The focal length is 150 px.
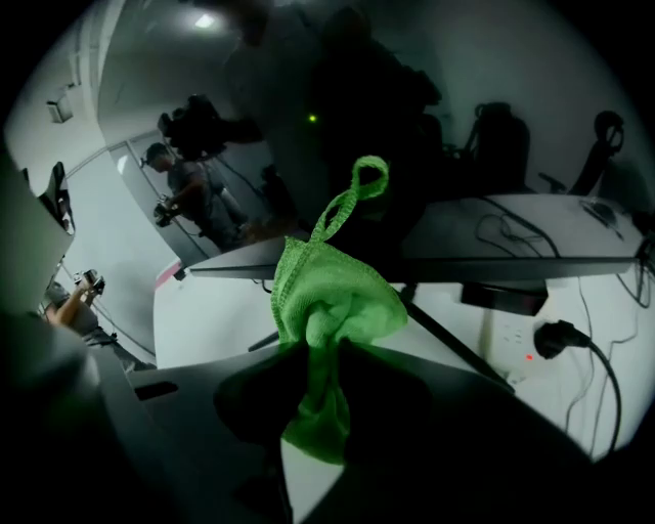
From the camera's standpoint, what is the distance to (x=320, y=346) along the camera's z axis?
3.87 inches

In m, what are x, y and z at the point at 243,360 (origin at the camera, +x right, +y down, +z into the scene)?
(-0.041, 0.048, 0.063)

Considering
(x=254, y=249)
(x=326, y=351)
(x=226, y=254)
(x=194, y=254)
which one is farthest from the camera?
(x=194, y=254)

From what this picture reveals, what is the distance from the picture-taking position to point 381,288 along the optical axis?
0.354 ft

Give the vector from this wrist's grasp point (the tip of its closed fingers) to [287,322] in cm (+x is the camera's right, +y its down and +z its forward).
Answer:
(-2.2, -1.0, 0.1)

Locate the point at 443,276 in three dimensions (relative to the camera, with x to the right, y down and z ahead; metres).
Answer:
(0.075, 0.008, 0.086)

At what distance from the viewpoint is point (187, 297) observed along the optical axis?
1.420ft

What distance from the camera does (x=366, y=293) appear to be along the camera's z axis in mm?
108

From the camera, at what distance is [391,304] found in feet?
0.364

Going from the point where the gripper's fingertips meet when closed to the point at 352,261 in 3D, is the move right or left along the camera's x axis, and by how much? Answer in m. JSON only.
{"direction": "right", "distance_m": 0.025}

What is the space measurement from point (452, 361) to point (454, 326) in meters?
0.042

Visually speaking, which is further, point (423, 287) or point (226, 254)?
point (423, 287)

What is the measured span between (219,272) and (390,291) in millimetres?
208

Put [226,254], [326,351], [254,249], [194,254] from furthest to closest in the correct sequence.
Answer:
[194,254] → [226,254] → [254,249] → [326,351]

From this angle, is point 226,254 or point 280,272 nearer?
point 280,272

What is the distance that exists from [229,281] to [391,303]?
44.2 cm

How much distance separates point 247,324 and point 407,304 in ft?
0.876

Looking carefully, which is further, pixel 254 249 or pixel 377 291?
pixel 254 249

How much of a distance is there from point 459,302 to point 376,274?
0.493 feet

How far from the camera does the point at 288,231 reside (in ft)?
0.340

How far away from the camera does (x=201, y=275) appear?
0.228 metres

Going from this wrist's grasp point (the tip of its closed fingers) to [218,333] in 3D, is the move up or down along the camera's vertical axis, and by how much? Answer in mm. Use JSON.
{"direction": "down", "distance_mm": 88}

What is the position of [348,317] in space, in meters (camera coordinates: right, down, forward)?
(0.016, 0.040, 0.109)

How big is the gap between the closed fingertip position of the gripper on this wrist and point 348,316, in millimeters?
27

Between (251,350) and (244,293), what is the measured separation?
164 millimetres

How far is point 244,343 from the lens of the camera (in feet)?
0.742

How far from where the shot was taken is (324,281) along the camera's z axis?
0.347ft
